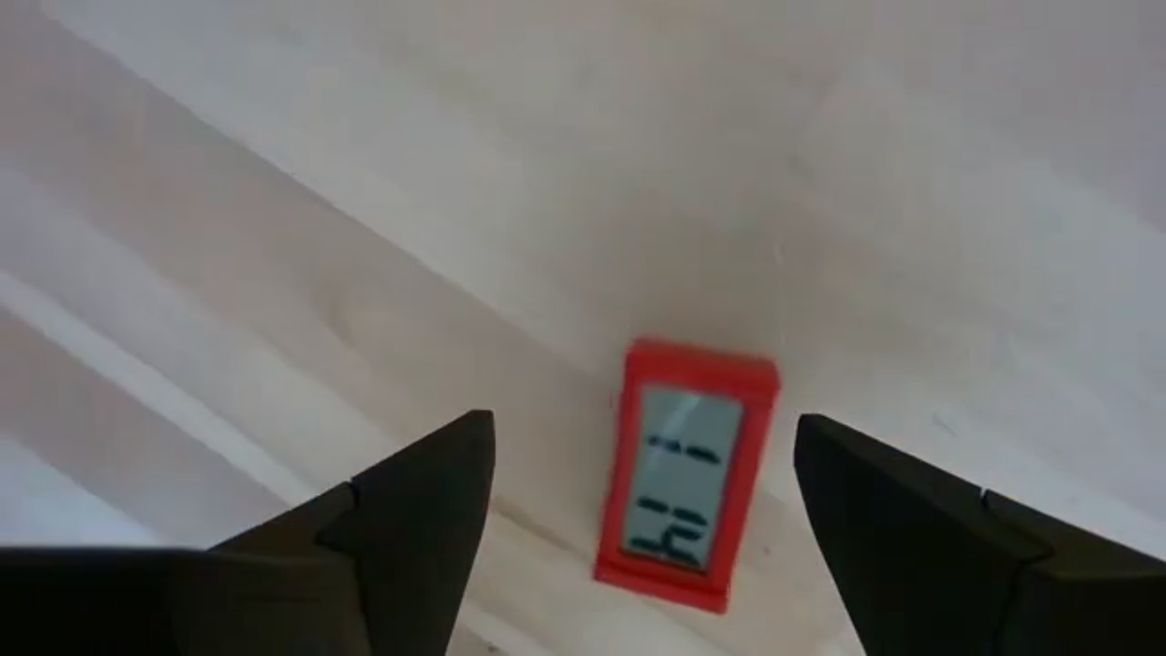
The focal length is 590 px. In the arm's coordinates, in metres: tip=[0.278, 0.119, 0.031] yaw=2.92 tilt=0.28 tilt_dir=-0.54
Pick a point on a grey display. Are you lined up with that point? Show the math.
Grey display: at (687, 492)
Spot straight below the gripper: (665, 384)
Gap right in the image ≈ 0.006 m
Gap up in the image ≈ -0.027 m
Image right, in the arm's axes = (cos(yaw), sin(yaw)) = (cos(2.92), sin(2.92)) = (-0.976, 0.220)
Image up, in the arm's axes = (-sin(yaw), cos(yaw)) = (-0.220, -0.976)
Move = gap right · image right + gap up · image up = 0.006 · (-0.976, 0.220) + (-0.027) · (-0.220, -0.976) = (0.000, 0.028) m
Target = tip + move = (0.278, 0.119) + (0.000, 0.028) = (0.278, 0.147) m
Distance to move = √(0.000² + 0.028²) = 0.028 m
Lined up (within 0.02 m)? 0.028 ≥ 0.02, so no
